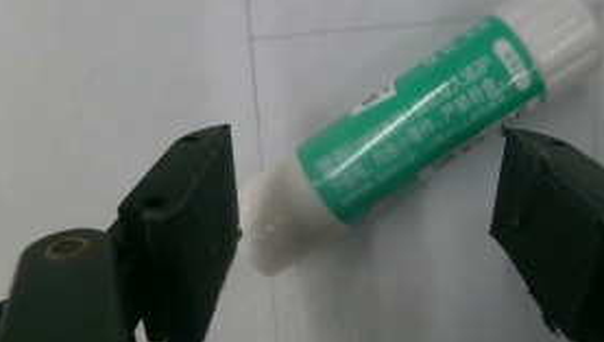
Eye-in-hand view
**Tell me the distance between the camera and the glue stick at [419, 127].**
I'd estimate 110 mm.

**Tell me the distance between the camera and the point at [116, 147].**
I'd estimate 149 mm.

**Tell me the distance between the camera and the point at [149, 214].**
I'd estimate 77 mm.

**Tell me the distance between the camera and the point at [284, 192].**
I'd estimate 120 mm.

**Tell me the distance between the camera and the point at [506, 203].**
I'd estimate 102 mm.

**Tell me the distance between the camera and the point at [500, 38].**
I'd estimate 107 mm.

**Compute the depth of the point at [55, 64] in camera coordinates.**
That's 150 mm.

**Tell me if the point at [373, 83] is nearer to the camera than 80 mm. Return a boolean.**
False

